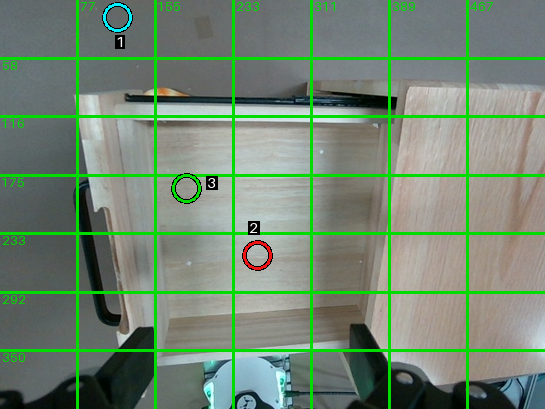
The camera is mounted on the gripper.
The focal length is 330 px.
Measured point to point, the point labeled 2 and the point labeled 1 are 408 millimetres apart.
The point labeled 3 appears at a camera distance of 376 millimetres.
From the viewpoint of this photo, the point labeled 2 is 423 millimetres away.
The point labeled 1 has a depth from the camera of 486 millimetres.
